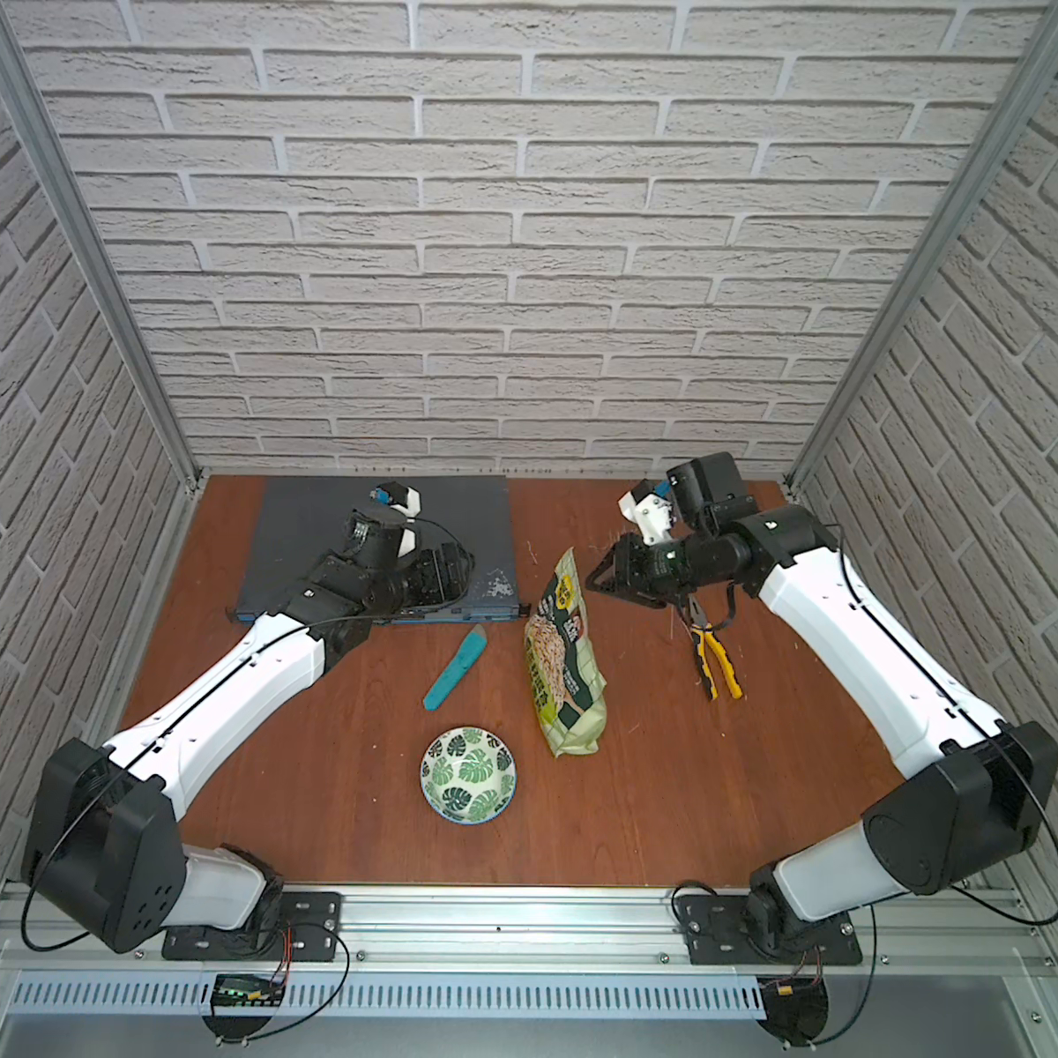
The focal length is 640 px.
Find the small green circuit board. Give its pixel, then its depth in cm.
(242, 991), 73.0 cm
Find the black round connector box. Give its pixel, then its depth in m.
(797, 1007), 0.713 m
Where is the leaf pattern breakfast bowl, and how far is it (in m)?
(467, 773), 0.862 m
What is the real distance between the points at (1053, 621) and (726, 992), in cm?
56.2
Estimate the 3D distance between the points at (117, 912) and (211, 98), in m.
0.866
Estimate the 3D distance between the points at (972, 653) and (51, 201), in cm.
135.4
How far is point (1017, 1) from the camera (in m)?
0.711
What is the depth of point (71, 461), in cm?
89.7
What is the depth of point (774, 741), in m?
0.913
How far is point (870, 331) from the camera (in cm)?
101.7
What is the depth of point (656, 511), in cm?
74.6
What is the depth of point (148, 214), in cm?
89.3
